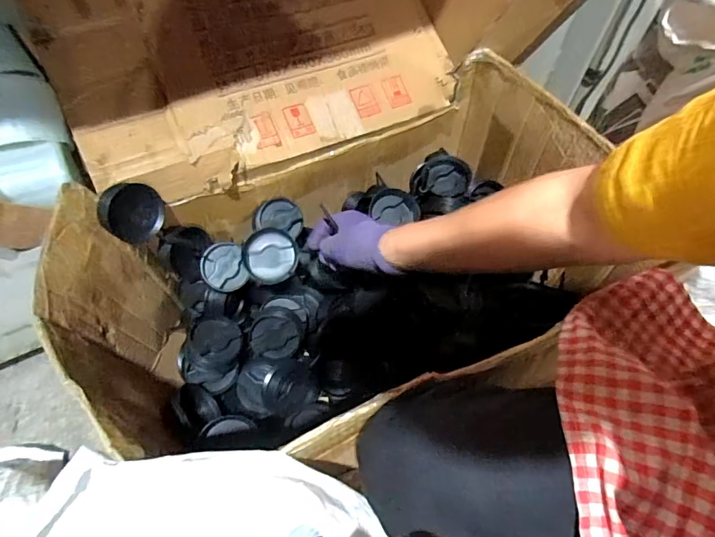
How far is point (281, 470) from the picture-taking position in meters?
0.335

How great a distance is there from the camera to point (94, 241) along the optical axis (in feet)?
1.743

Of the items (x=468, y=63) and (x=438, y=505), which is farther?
(x=468, y=63)

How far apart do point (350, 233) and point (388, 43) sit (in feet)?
1.225

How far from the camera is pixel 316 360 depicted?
60.2cm

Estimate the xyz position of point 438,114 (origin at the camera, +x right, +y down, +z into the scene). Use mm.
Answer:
(129, -245, 698)

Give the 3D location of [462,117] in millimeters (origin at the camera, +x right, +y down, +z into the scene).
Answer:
(173, -248, 723)

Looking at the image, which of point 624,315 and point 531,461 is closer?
point 531,461

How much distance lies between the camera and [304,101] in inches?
25.35

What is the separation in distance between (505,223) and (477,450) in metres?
0.193

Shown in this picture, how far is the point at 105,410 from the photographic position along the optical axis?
15.33 inches

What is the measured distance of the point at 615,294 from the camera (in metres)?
0.418

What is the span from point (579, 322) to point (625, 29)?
0.591 m

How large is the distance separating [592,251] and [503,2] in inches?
15.97

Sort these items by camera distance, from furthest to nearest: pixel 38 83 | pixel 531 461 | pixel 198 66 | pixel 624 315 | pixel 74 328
1. pixel 198 66
2. pixel 38 83
3. pixel 74 328
4. pixel 624 315
5. pixel 531 461

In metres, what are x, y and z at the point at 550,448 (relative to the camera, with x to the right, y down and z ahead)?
(0.131, 0.122, 0.299)

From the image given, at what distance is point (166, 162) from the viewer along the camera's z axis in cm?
57.7

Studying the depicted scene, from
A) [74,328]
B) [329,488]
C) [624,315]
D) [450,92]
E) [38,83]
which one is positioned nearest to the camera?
[329,488]

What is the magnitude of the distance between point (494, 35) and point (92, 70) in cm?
55.2

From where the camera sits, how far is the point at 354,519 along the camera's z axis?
1.087ft

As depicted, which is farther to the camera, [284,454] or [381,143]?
[381,143]

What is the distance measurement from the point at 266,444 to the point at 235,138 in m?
0.409

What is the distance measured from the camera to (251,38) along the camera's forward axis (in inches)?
25.52
